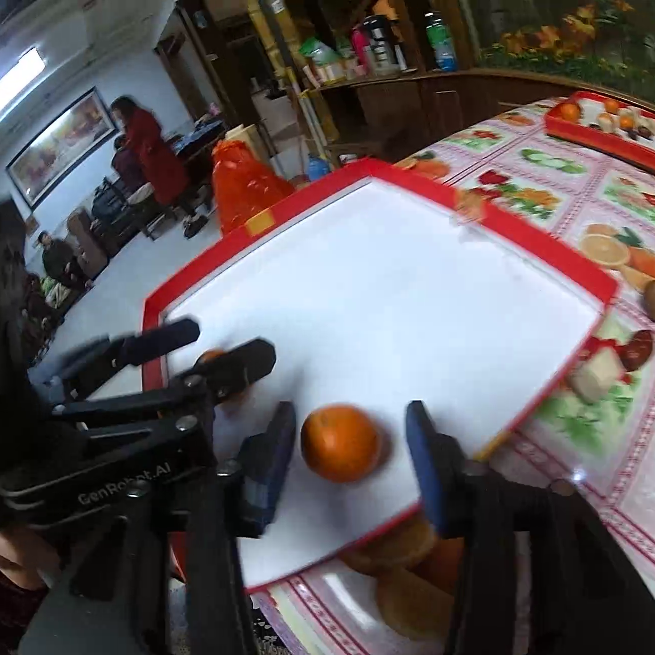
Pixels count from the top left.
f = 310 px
Considering the gripper fingers open to 70mm, is the orange at pixel (342,444) narrow enough to fit between them? (yes/no)

yes

the move from the orange at pixel (342,444) to the tray at pixel (384,306) in camera left/right, up/down, forward/back? Answer in mm. Use signs: + is right and up and forward.

(24, 56, 86)

